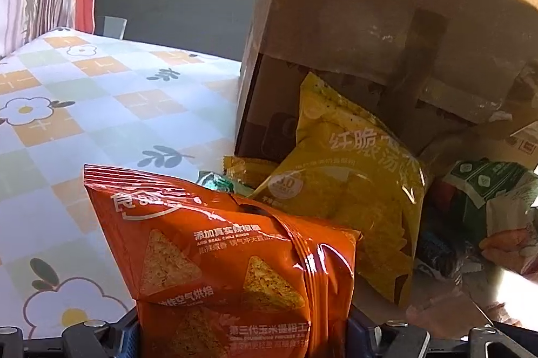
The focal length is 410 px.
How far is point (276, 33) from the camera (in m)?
0.262
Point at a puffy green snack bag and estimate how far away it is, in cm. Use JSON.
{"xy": [518, 217], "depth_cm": 21.0}
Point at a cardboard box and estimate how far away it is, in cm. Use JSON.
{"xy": [416, 25], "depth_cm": 24.7}
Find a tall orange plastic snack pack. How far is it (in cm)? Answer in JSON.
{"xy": [242, 290], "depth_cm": 11.2}
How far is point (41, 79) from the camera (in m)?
0.376
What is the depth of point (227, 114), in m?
0.395
